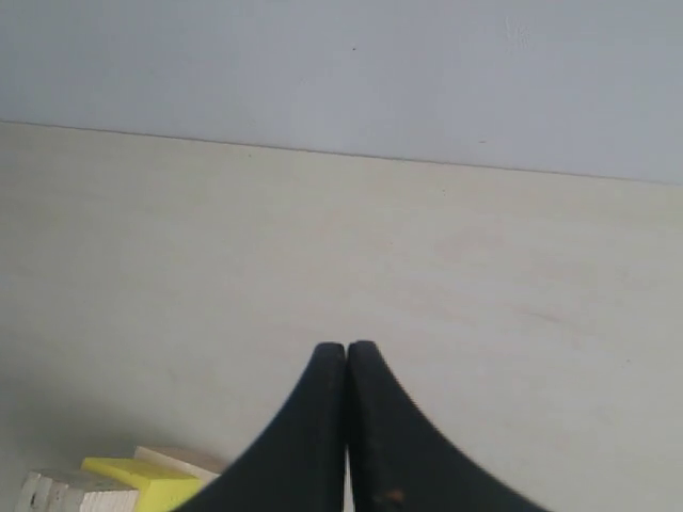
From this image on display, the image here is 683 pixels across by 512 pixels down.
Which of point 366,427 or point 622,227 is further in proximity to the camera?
point 622,227

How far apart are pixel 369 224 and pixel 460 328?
14.3 cm

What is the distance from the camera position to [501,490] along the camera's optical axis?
64mm

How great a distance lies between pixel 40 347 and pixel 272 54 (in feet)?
1.437

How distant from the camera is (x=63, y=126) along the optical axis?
31.02 inches

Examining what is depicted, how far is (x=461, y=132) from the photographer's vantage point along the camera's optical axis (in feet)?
1.642

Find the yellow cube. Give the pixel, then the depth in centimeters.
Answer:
[140,472], 38.0 centimeters

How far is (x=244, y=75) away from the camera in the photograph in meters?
0.530

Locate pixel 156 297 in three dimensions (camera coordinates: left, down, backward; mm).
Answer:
(208, 69, -599)

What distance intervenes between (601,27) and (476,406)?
0.301 metres

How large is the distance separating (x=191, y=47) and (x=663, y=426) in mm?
518

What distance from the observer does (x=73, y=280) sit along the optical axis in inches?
25.60

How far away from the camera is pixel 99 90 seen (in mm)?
653

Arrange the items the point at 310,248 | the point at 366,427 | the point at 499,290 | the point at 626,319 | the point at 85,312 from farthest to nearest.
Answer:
the point at 85,312 → the point at 310,248 → the point at 499,290 → the point at 626,319 → the point at 366,427

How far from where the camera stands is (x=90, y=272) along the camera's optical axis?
0.646 meters

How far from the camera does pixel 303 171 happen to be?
1.982ft

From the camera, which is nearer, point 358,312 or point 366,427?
point 366,427

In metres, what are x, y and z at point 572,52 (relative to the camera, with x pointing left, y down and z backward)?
(-0.163, -0.129, -0.372)
